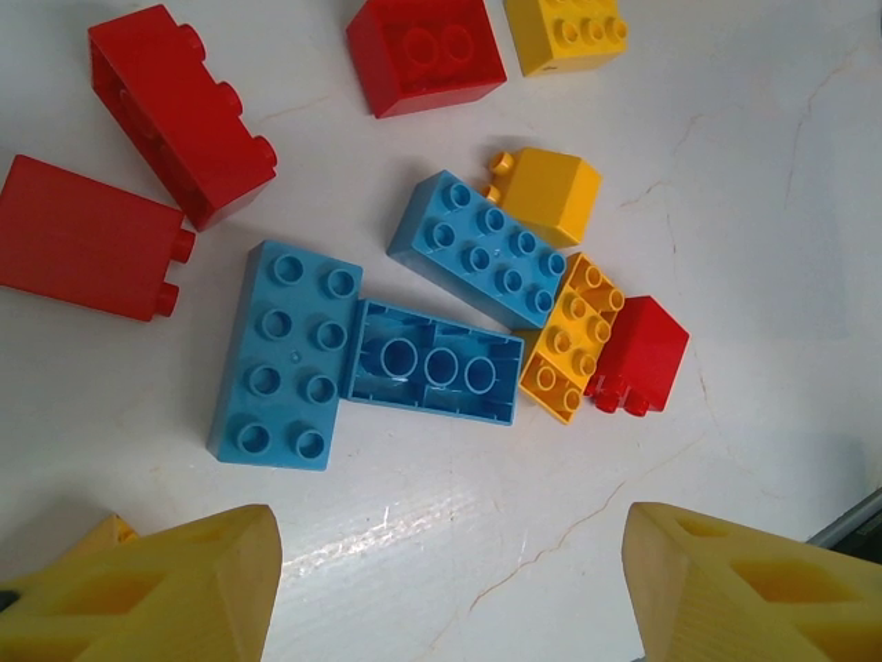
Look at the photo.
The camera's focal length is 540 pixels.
[request] Taking the blue brick at (295, 316) as the fixed target, in which direction, right or left, must the yellow brick at (561, 35) travel within the frame?
[reply] left
[request] Given that the yellow lego at (540, 186) won't move, must the blue brick at (295, 316) go left or right to reach it?
[reply] right
[request] In the picture, does the path from the yellow brick at (561, 35) to the yellow lego at (540, 186) go down or up?
[reply] down
